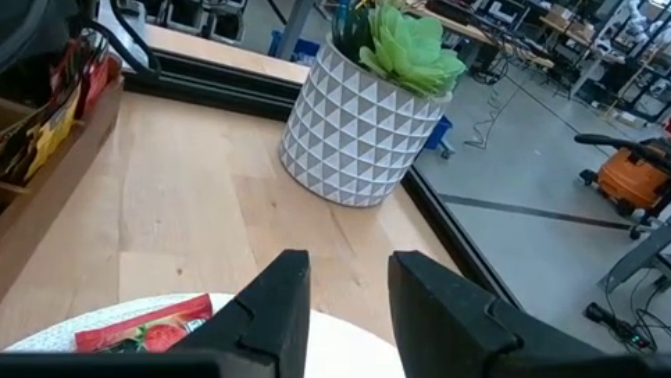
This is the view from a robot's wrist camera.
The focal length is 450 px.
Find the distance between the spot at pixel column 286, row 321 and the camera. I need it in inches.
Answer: 2.6 in
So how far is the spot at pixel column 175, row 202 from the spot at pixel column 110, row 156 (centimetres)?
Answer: 6.7 cm
